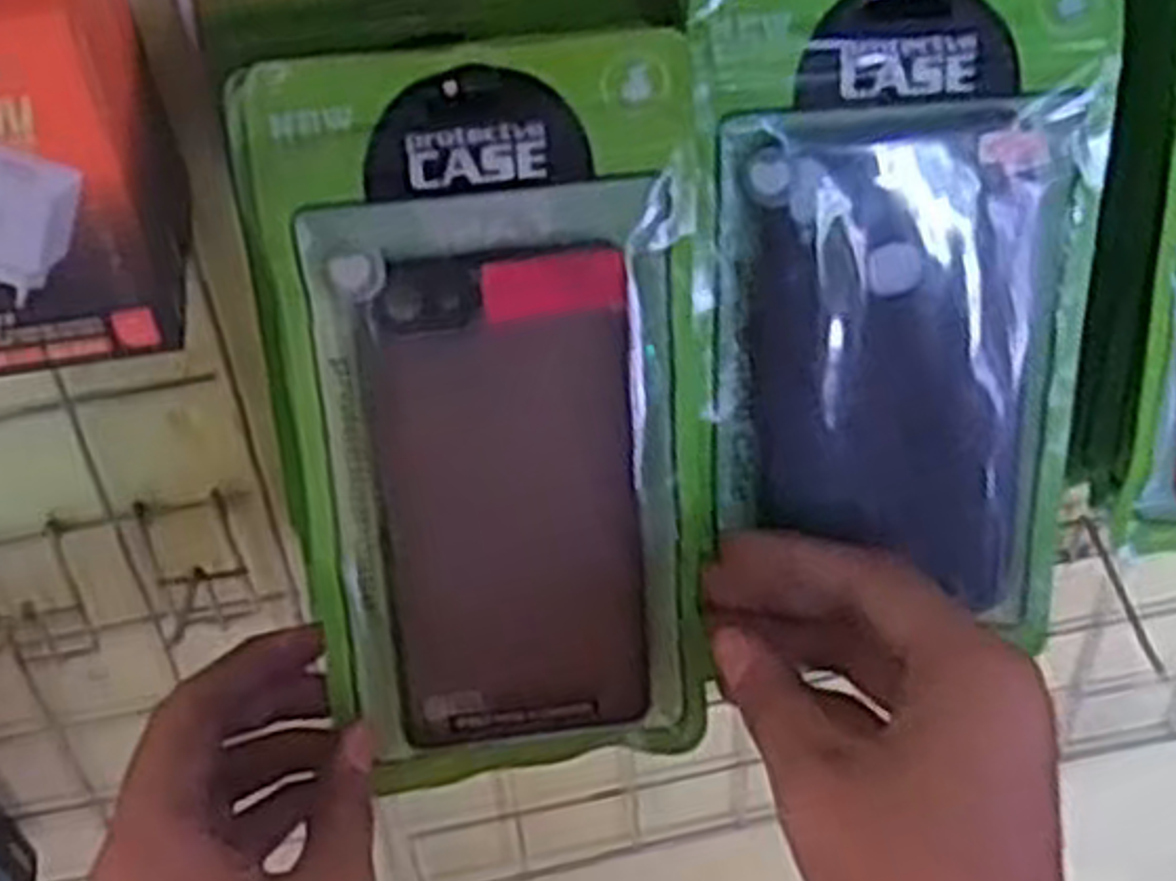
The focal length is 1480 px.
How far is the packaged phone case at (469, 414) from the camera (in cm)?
40.7
